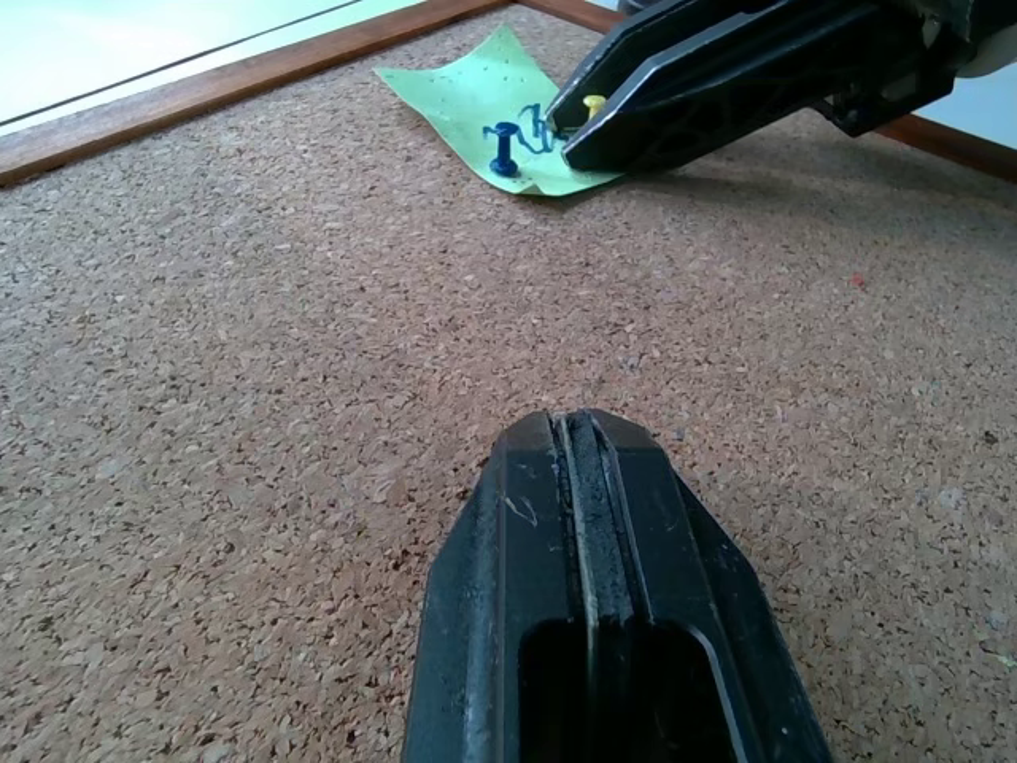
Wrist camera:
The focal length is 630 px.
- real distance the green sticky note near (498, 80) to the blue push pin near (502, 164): 51 mm.
